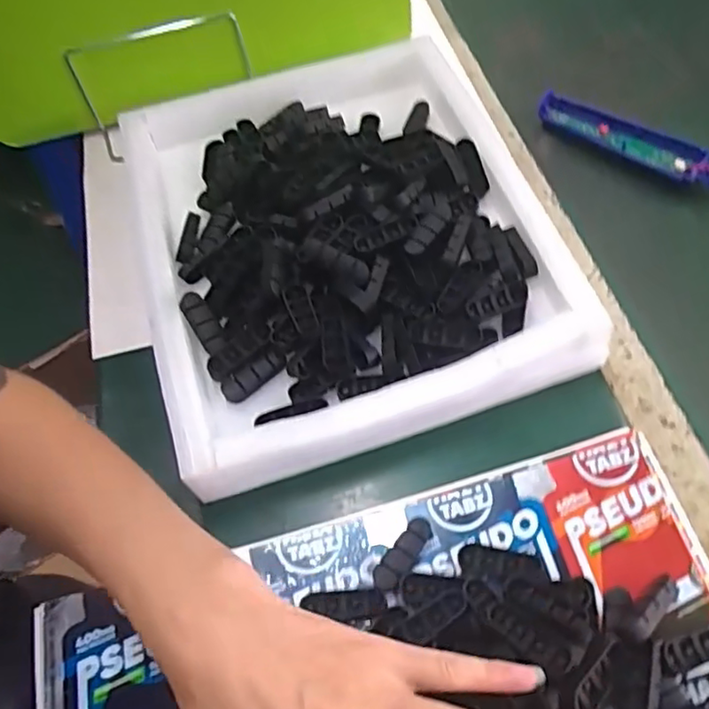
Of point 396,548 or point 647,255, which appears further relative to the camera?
point 647,255

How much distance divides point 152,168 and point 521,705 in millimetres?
530

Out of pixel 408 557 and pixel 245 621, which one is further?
pixel 408 557

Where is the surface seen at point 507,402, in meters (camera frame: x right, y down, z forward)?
(0.107, 0.034, 0.420)

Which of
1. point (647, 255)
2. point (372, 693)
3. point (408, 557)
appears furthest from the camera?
point (647, 255)

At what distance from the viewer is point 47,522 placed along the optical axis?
13.16 inches

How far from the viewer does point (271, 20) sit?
2.060ft

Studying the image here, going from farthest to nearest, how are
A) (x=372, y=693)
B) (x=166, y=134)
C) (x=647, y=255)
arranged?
(x=166, y=134) > (x=647, y=255) > (x=372, y=693)

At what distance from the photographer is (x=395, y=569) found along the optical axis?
351 millimetres

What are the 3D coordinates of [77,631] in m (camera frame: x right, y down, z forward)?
(-0.156, 0.158, 0.357)

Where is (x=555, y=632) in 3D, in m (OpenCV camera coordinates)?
(0.104, 0.144, 0.303)

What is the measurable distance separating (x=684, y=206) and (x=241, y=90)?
394 millimetres

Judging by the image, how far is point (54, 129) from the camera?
636 mm

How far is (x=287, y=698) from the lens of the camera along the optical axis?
25.6 cm

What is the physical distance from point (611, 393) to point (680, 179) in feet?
0.731

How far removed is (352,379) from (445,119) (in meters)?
0.302

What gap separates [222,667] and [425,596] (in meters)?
0.126

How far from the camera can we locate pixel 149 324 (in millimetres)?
441

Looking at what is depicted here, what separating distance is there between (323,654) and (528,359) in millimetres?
222

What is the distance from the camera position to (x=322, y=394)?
0.410 metres

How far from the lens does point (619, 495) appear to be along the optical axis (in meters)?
0.359

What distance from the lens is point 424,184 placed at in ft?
1.585

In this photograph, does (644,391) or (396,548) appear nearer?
(396,548)
